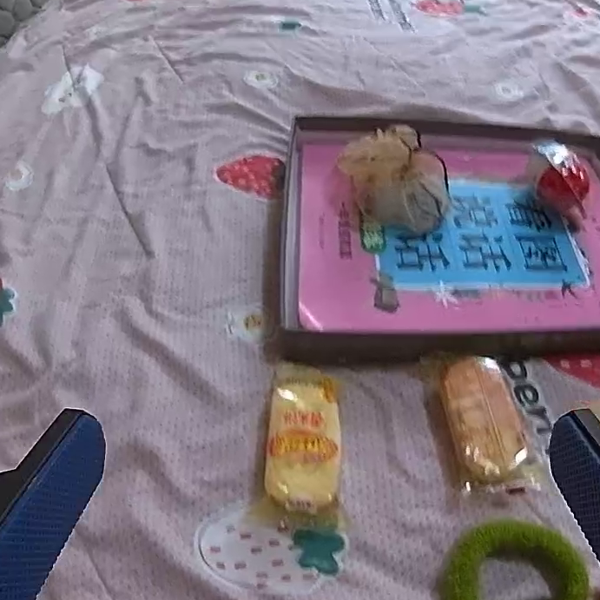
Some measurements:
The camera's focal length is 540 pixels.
(1) If the image were cropped to keep only x >= width / 2, would the tan cloth pouch be cut out?
a: no
b: yes
Solution: a
(2) If you swept your eyes down from the top edge of the picture, which of the tan cloth pouch or the yellow snack pack at (302, 437) would you come to first?
a: the yellow snack pack
b: the tan cloth pouch
Solution: b
(3) If you scatter-plot the objects' pixel coordinates on matplotlib's default y-up axes without inverting them, which of the tan cloth pouch or the yellow snack pack at (302, 437) is plotted higher?
a: the yellow snack pack
b: the tan cloth pouch
Solution: a
(4) In a depth map where nearer surfaces are rendered brighter, which of the yellow snack pack at (302, 437) or the tan cloth pouch would appear darker?
a: the yellow snack pack
b: the tan cloth pouch
Solution: b
(5) Does a push to the right in the image carry the red-wrapped sweet away from or toward the tan cloth pouch?
a: away from
b: toward
Solution: a
(6) For a vector drawn from the red-wrapped sweet to the yellow snack pack at (302, 437) in image coordinates, does its horizontal component point right or left?
a: left
b: right
Solution: a
